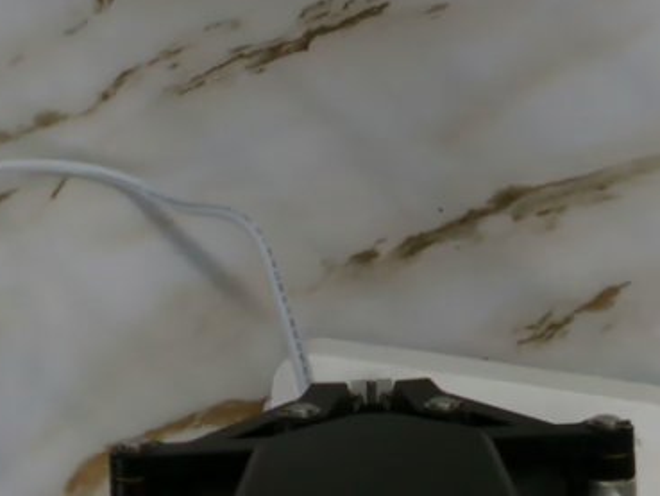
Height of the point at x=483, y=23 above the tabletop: 0.0 inches
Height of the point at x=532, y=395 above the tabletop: 1.0 inches
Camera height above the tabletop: 11.8 inches
